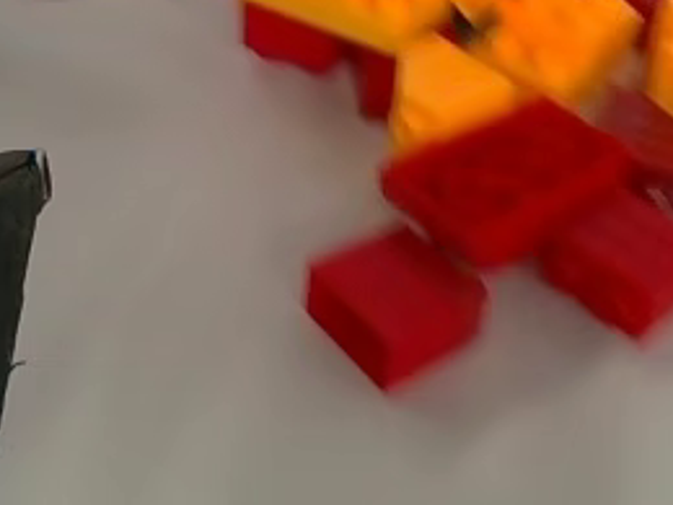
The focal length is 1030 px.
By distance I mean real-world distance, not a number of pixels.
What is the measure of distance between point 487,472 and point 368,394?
3.0 cm

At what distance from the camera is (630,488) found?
0.209 meters

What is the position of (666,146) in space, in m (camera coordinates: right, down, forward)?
(0.089, -0.029, 0.272)

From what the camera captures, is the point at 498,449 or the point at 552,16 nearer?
the point at 498,449

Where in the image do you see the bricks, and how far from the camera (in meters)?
(524, 60), 0.289 meters

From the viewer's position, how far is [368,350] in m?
0.222

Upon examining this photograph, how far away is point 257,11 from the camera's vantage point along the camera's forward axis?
0.303 m

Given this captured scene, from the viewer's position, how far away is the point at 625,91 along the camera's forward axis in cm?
29.2

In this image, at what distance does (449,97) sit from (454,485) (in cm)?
9.9

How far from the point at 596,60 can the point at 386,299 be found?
0.118 meters

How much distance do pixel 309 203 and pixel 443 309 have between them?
0.058 metres

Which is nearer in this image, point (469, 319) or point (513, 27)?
point (469, 319)

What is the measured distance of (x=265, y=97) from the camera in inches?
11.84

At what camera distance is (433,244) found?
23.8 centimetres

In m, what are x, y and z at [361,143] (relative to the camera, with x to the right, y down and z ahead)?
(0.007, -0.031, 0.287)

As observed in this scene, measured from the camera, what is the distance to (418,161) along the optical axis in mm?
246

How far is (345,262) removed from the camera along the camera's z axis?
23.0 centimetres
